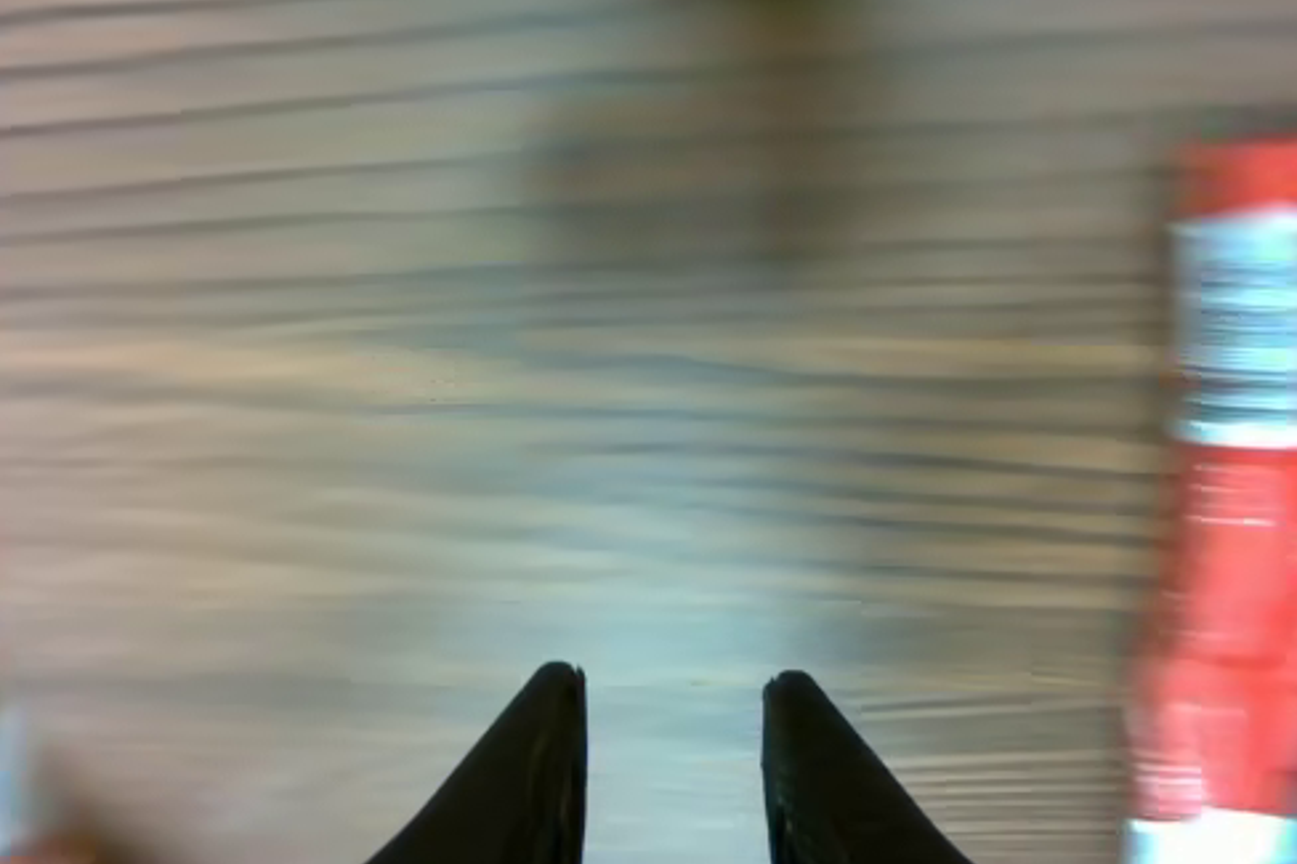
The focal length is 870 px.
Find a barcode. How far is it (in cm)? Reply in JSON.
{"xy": [1271, 309], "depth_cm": 11.4}
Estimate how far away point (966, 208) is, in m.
0.118
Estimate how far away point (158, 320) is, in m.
0.131
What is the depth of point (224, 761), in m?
0.178
